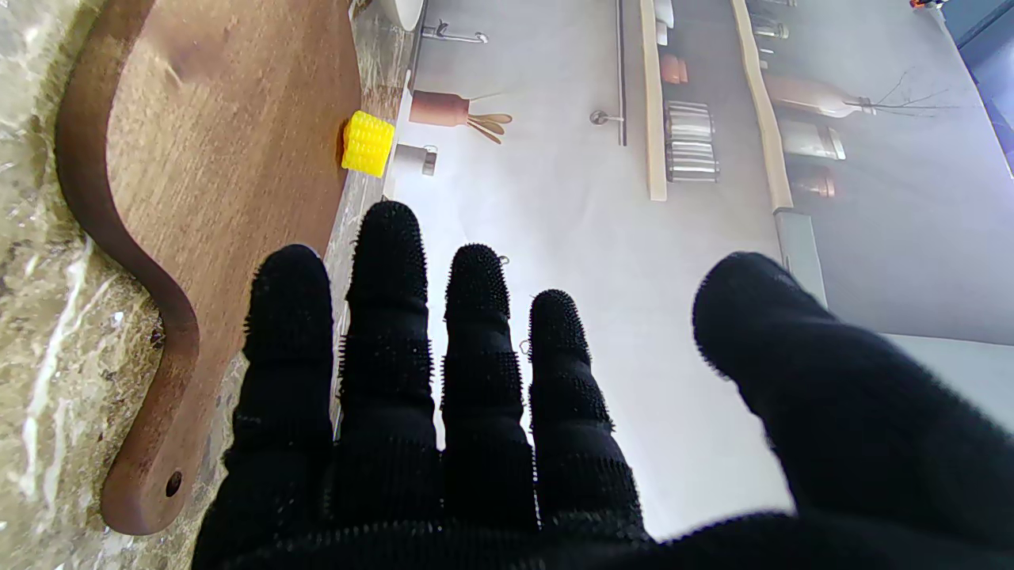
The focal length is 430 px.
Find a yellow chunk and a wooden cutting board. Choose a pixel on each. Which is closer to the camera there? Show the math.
Yellow chunk: pixel (367, 131), depth ≈ 34.6 cm
Wooden cutting board: pixel (209, 104), depth ≈ 17.5 cm
Comparison: 17.5 < 34.6
Answer: wooden cutting board
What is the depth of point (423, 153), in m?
0.721
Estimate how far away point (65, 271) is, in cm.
13.3
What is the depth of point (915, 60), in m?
0.780
